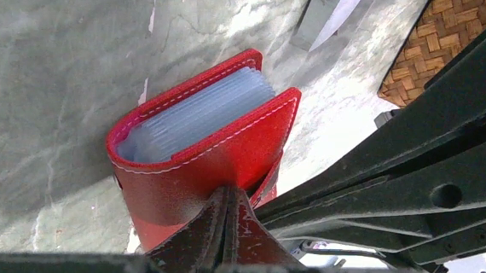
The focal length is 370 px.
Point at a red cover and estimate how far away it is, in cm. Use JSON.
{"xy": [167, 187], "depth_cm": 12.0}
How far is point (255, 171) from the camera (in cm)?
14.9
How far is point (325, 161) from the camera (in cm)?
33.2
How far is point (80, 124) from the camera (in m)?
0.114
